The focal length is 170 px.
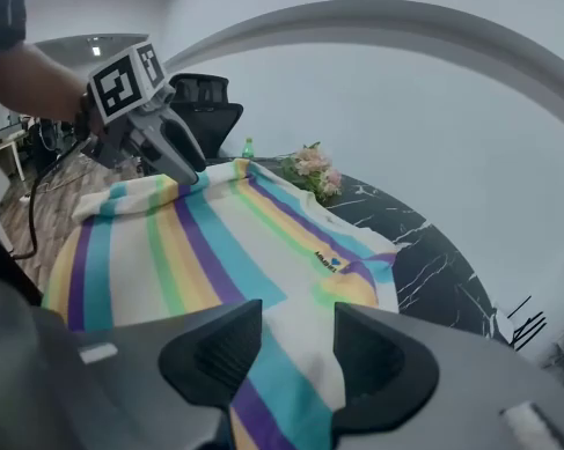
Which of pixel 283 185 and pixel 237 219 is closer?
pixel 237 219

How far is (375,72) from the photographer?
22.36 inches

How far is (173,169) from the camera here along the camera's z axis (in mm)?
212

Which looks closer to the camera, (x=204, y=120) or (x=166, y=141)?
(x=166, y=141)

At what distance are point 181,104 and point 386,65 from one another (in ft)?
3.139

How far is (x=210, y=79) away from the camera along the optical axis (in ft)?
2.145

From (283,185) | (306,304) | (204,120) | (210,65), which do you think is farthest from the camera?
(210,65)

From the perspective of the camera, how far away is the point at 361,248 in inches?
10.64

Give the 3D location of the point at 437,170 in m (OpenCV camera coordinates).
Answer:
(0.665, -0.231, 0.565)

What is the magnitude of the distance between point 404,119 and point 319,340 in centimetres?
87.4

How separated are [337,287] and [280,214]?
6.92 inches

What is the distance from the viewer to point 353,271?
0.191 meters

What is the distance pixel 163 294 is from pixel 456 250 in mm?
573

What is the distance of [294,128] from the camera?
3.212 feet

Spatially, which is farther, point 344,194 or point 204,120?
point 204,120

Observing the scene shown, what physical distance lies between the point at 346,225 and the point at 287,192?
0.148 metres

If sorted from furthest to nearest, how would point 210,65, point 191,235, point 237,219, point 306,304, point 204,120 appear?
point 210,65, point 204,120, point 237,219, point 191,235, point 306,304

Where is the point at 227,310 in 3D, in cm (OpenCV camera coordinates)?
(-3.0, 4.7, 9.0)

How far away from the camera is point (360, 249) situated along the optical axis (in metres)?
0.267

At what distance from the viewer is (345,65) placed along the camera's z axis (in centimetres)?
63.9

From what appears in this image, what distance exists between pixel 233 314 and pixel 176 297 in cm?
11.8

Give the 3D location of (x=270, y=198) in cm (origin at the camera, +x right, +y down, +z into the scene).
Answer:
(-2.5, -5.6, 36.3)

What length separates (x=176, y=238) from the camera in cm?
23.2
